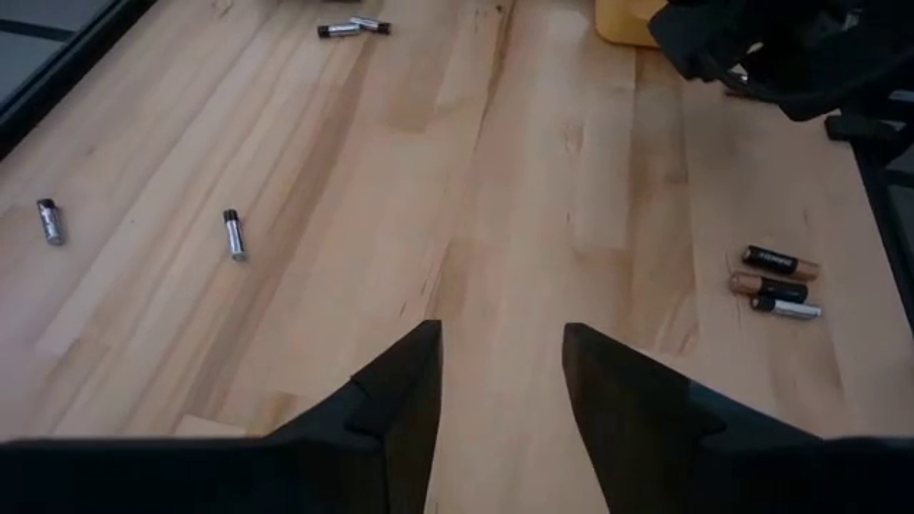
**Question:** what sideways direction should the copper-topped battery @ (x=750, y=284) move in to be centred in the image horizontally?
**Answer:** left

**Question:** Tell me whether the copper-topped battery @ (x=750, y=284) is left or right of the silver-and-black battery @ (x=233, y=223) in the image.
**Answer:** right

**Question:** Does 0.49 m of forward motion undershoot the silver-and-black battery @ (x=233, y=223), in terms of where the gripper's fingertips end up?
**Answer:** No

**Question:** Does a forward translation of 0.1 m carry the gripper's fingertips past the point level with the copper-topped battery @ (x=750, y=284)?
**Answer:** No

